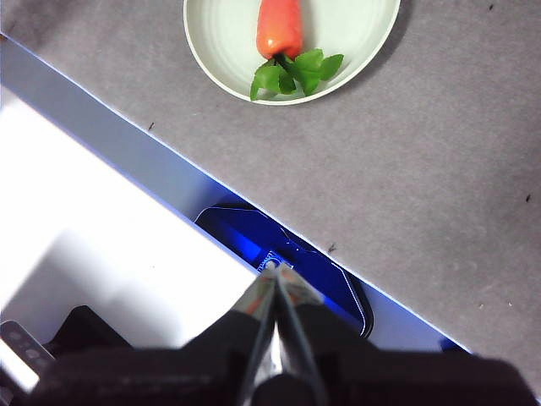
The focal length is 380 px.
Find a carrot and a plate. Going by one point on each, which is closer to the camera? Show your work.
Carrot: pixel (281, 20), depth ≈ 32.2 cm
Plate: pixel (352, 29), depth ≈ 35.5 cm
Depths: 32.2 < 35.5
Closer to the camera: carrot
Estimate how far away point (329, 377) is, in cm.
6.5
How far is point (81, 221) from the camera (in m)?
0.401
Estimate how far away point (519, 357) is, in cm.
30.4
